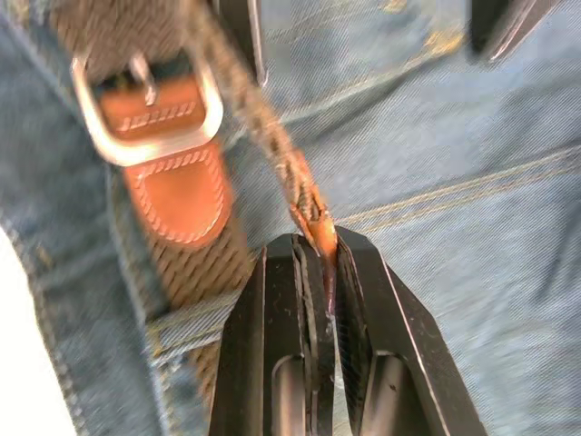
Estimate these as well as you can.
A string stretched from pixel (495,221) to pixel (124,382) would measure 17.8 cm.
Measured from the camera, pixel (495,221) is 17.4 cm away.
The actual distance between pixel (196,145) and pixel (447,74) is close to 13.0 cm.
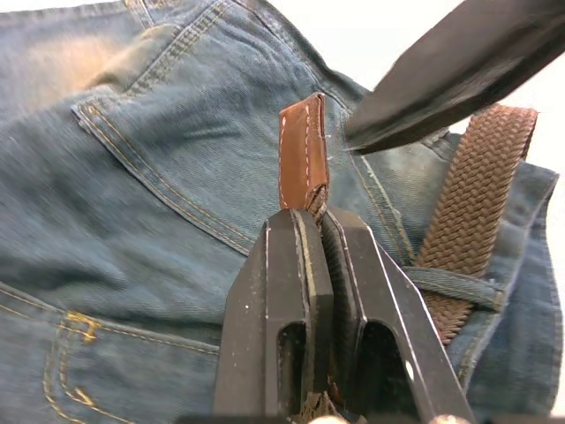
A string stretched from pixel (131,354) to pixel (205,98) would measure 14.7 cm.
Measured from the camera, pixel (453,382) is 5.2 cm away.
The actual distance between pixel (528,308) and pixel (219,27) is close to 24.9 cm.
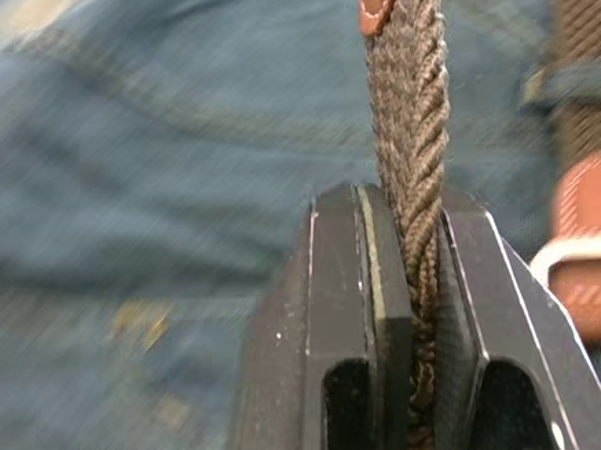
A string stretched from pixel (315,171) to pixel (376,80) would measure 10.5 cm.
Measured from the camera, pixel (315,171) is 19.0 cm away.
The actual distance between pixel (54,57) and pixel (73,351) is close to 10.6 cm.
